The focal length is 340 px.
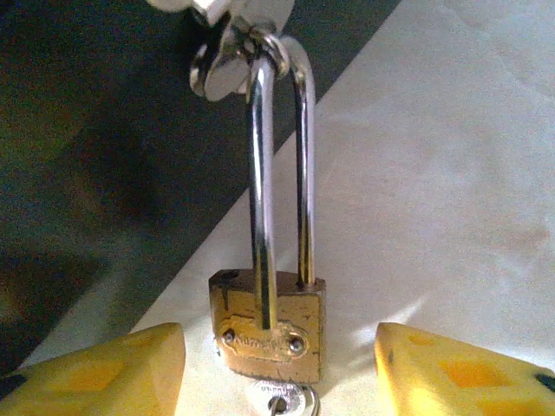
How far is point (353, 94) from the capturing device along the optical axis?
11.4 centimetres

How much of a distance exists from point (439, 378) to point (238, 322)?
46 millimetres

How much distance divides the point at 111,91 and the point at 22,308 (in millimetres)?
47

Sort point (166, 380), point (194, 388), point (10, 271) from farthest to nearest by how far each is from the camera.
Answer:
point (194, 388) → point (166, 380) → point (10, 271)

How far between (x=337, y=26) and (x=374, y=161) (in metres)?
0.041

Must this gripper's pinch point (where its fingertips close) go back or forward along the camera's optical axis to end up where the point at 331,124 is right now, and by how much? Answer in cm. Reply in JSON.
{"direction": "forward", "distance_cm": 1.9}

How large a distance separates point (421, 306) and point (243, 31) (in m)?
0.086

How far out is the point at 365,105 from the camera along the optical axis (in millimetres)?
113

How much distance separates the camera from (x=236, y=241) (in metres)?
0.108

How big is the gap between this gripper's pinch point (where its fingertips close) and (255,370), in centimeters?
1.0

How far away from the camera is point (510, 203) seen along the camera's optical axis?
0.334ft

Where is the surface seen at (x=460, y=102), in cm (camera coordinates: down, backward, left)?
(-3.5, -10.9, -5.9)

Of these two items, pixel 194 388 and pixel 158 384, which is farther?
pixel 194 388

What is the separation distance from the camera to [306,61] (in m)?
0.072

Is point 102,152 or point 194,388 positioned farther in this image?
point 194,388

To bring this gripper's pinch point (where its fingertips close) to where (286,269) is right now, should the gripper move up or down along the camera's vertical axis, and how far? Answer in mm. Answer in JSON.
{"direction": "up", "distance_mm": 17}

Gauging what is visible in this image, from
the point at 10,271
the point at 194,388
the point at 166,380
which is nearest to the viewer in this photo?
the point at 10,271

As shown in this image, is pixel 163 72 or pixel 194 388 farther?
pixel 194 388

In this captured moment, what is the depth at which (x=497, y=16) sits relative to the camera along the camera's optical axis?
0.374ft

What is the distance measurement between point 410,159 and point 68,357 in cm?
10.5

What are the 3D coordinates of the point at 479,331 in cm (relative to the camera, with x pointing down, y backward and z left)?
(3.4, -9.6, -5.7)

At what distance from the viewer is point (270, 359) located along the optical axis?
0.284ft

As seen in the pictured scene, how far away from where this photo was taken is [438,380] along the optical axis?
6.3cm

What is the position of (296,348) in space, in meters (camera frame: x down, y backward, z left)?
(0.034, -0.085, -0.005)

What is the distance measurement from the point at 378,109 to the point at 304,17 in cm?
4.3

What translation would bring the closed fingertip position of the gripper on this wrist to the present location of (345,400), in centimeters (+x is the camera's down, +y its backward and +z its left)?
(1.8, -0.3, -1.9)

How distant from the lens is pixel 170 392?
83 mm
